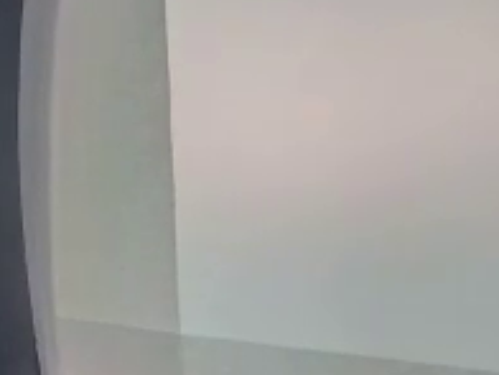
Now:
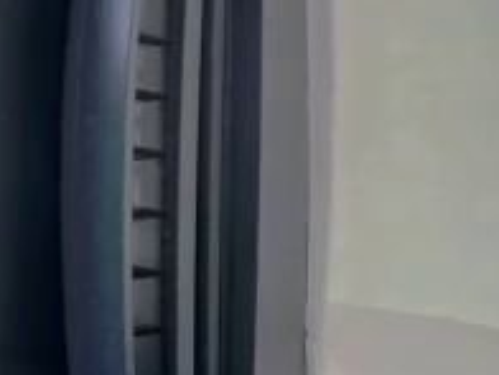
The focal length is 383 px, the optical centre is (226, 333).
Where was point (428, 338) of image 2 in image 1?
[105, 337]
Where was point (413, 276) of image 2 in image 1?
[92, 297]
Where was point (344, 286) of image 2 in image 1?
[60, 307]
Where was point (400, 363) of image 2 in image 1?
[94, 356]
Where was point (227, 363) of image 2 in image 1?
out of view
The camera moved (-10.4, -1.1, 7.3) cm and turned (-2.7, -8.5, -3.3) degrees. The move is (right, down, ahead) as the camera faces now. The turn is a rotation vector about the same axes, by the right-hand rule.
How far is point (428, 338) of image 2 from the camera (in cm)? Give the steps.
In image 1: (105, 337)
Lens distortion: too large to triangulate
Depth ≈ 12.5 cm
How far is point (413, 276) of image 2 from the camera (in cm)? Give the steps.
In image 1: (92, 297)
Lens distortion: too large to triangulate
Depth ≈ 12.5 cm
